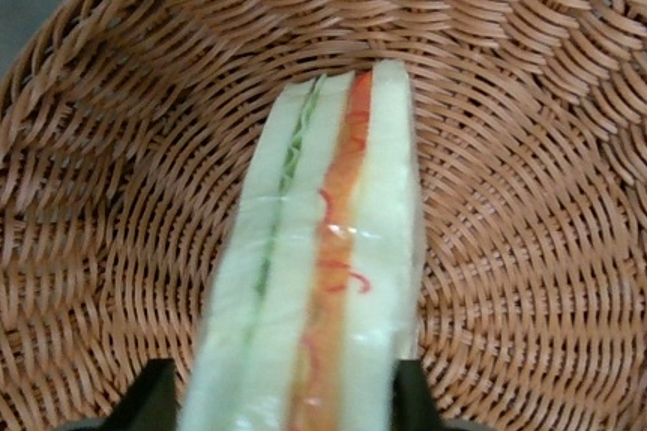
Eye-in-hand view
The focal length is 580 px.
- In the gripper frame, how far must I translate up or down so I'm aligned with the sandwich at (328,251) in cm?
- 3.8 centimetres up
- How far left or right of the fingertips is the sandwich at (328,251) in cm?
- 1.1 centimetres to the right
